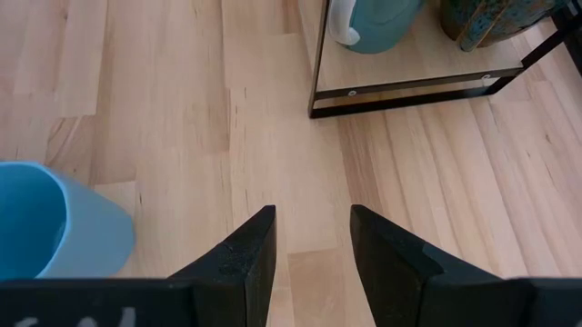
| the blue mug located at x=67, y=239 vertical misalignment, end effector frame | down: 1.9 inches |
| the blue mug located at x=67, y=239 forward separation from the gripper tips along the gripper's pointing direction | 2.1 inches |
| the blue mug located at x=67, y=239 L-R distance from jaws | left: 5.7 inches |
